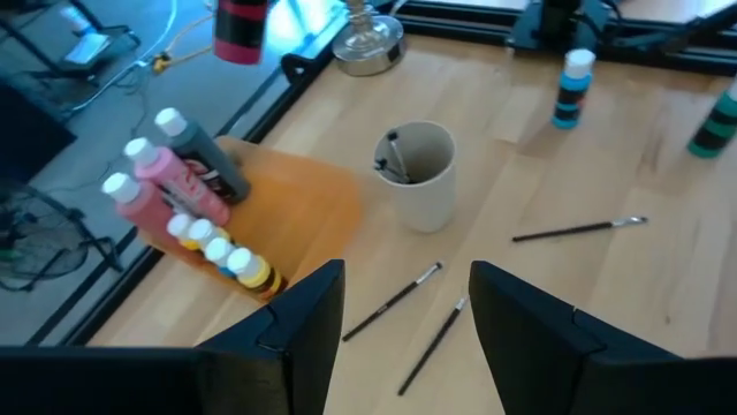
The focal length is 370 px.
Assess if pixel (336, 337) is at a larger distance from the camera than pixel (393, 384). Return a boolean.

false

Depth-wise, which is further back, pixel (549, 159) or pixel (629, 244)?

pixel (549, 159)

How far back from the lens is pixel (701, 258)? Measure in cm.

37 centimeters

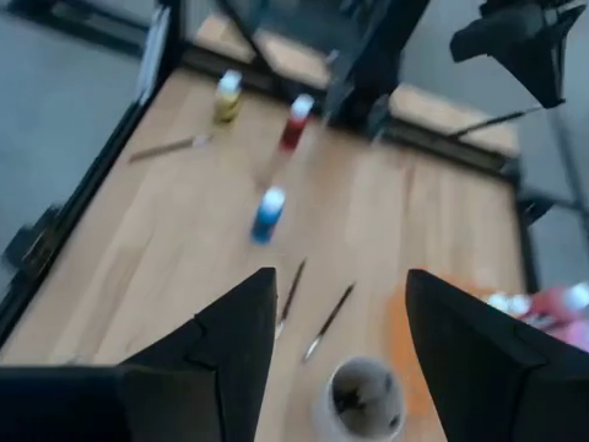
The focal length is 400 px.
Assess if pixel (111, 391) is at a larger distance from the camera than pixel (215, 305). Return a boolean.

false

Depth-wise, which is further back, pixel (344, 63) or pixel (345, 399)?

pixel (344, 63)

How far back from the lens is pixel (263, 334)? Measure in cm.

9 centimeters

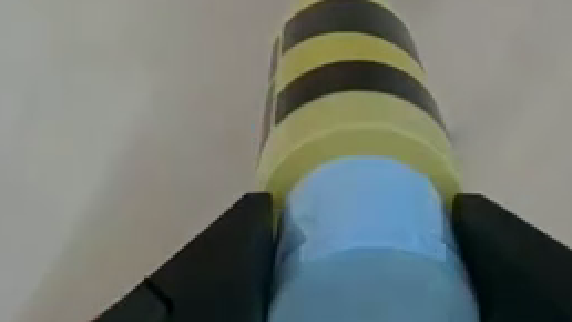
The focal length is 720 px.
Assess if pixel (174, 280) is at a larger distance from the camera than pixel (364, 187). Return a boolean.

false

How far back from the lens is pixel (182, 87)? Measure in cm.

34 centimeters

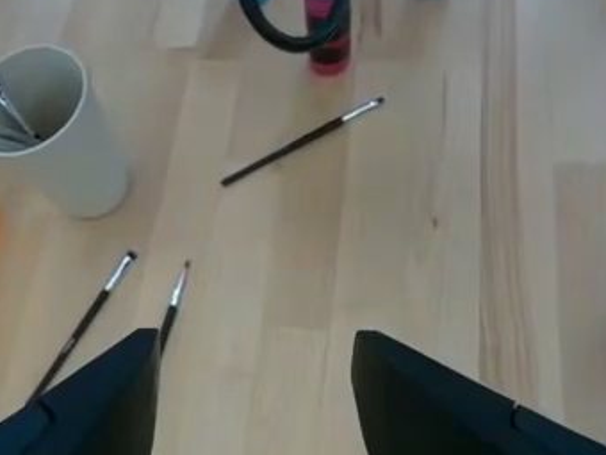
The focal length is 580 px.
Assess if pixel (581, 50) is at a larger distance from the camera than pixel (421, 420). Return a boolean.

true

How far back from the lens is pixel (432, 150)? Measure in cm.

45 centimeters

